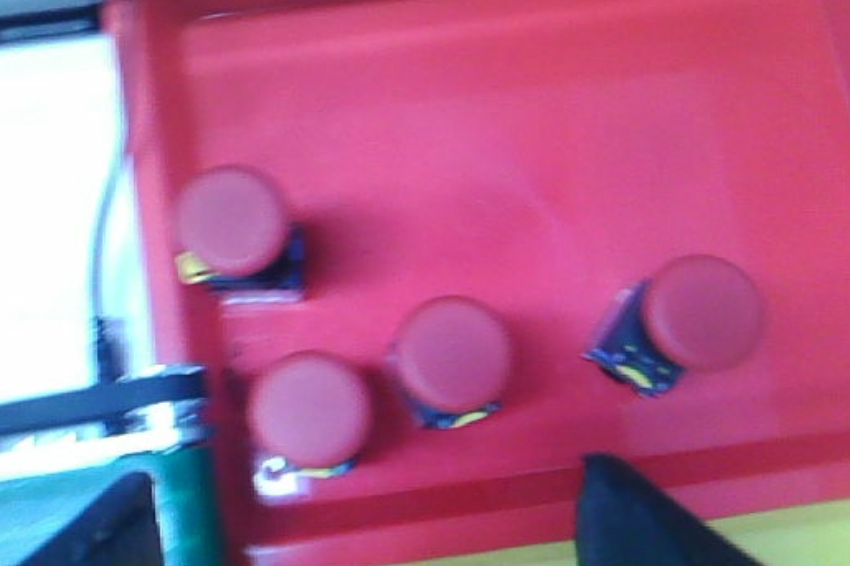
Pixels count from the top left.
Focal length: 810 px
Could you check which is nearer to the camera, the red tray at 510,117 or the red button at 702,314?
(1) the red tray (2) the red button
2
